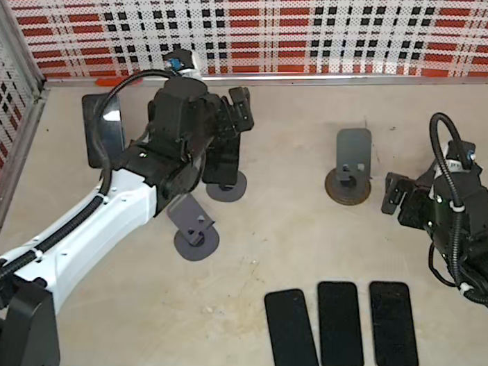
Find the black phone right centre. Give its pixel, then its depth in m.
(339, 303), 0.877 m
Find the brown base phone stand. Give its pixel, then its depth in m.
(350, 183), 1.030 m
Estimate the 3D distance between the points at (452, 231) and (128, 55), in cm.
87.5
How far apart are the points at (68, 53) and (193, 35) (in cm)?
30.5
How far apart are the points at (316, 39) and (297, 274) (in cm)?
56.6
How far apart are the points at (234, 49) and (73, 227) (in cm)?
79.2
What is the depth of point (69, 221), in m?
0.52
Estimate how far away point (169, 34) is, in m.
1.20
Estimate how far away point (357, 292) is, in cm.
89.1
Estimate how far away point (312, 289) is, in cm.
90.3
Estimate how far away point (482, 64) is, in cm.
123.7
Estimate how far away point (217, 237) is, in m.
0.97
